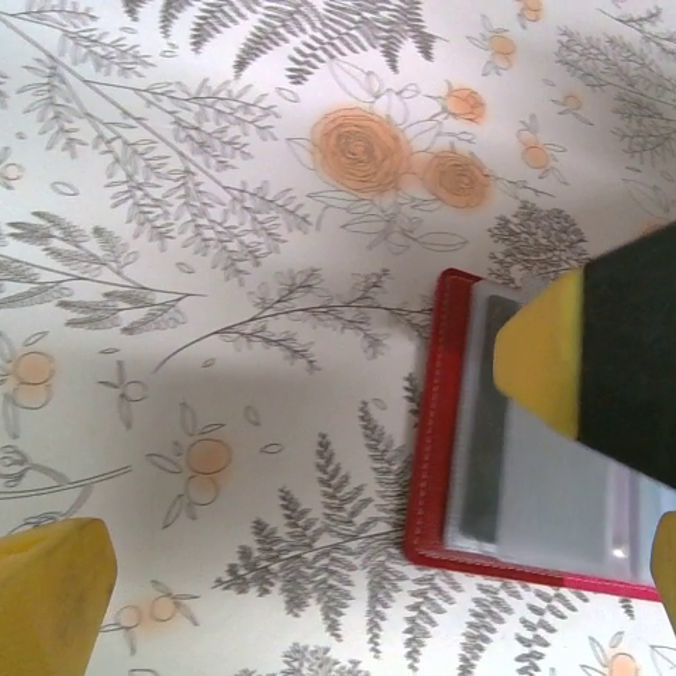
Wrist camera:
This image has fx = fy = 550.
Query: Work out how the tool tip must move in its own frame to touch the pale cloth near (x=130, y=211). Give it in inches. Count right and down and forward as positive.
Result: (-3, -1, 5)
